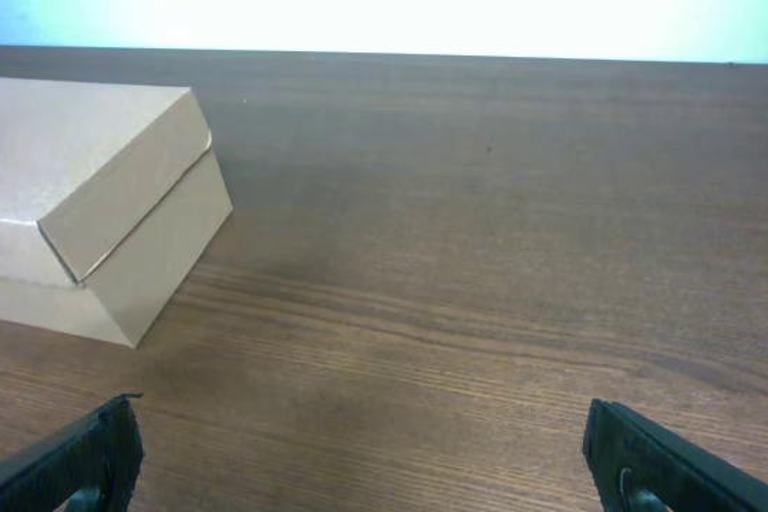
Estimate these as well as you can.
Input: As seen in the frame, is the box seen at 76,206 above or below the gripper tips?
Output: above
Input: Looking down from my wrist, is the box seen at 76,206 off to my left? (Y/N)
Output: Y
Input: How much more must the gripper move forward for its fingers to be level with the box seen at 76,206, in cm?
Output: 13.6 cm
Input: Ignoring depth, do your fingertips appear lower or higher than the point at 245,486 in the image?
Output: higher
